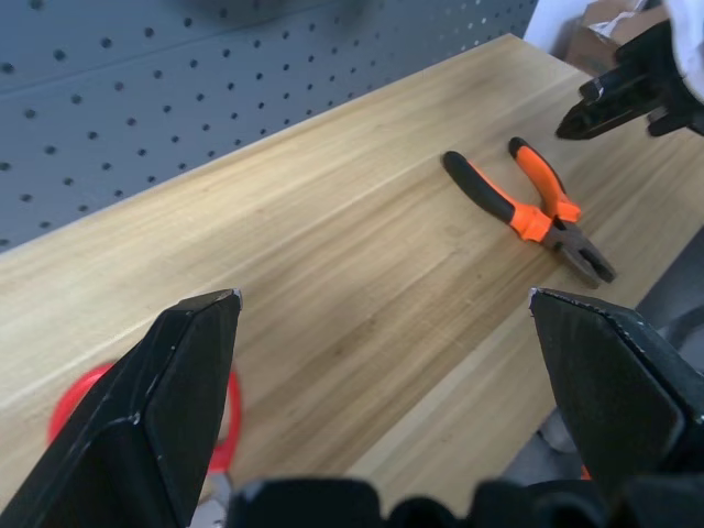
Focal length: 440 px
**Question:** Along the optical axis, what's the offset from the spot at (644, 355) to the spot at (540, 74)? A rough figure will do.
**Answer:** 403 millimetres.

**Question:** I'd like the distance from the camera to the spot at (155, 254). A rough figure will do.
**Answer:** 282 millimetres.

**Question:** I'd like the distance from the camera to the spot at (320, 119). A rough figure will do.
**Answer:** 382 millimetres.

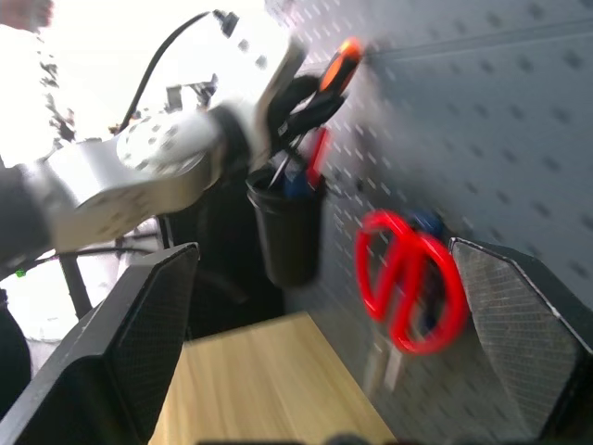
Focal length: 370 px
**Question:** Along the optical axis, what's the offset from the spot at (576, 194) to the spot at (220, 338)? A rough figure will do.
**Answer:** 404 millimetres.

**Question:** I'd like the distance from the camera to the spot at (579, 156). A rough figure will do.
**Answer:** 172 millimetres.

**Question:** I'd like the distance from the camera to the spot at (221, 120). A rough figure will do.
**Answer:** 257 millimetres.

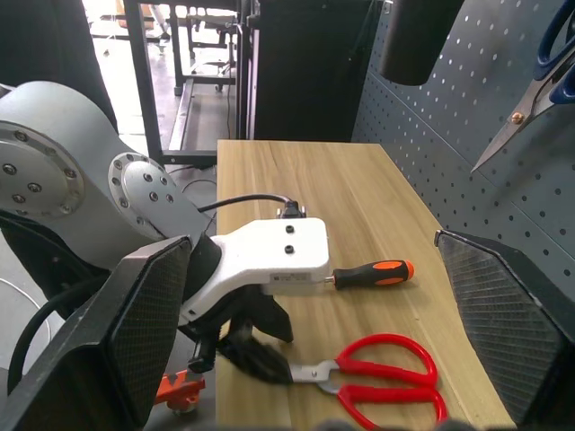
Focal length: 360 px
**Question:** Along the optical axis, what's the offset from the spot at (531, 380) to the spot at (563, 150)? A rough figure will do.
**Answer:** 217 millimetres.

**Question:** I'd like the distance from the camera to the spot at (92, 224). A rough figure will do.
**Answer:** 182 millimetres.

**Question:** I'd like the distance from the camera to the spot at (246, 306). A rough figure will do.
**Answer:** 240 millimetres.

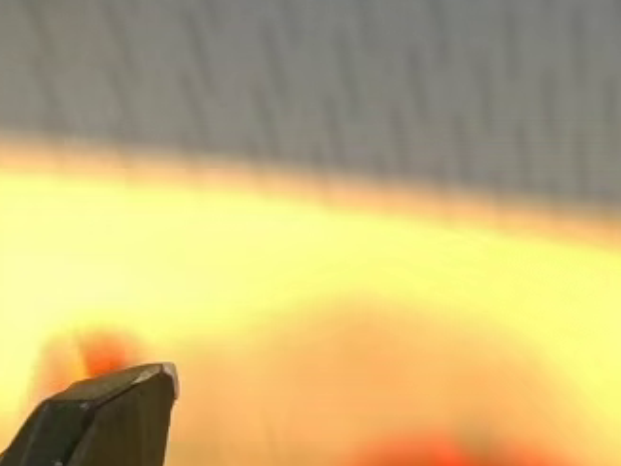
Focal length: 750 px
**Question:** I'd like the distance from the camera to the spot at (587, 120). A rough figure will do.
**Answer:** 260 millimetres.

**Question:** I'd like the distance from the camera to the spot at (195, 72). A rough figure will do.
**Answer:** 246 millimetres.

